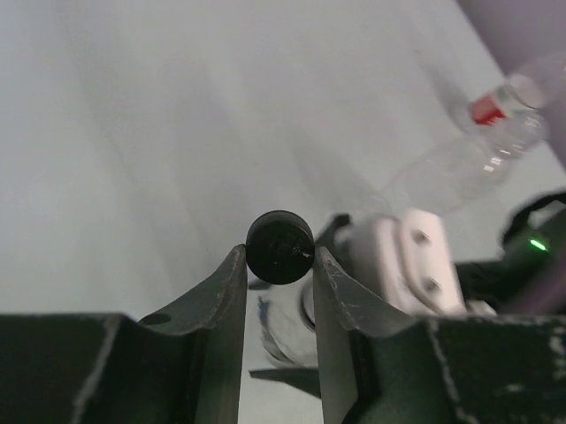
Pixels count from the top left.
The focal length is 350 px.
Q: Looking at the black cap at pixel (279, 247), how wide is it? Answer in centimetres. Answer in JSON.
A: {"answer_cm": 2.8}
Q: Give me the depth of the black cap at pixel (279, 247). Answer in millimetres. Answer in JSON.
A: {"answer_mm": 140}
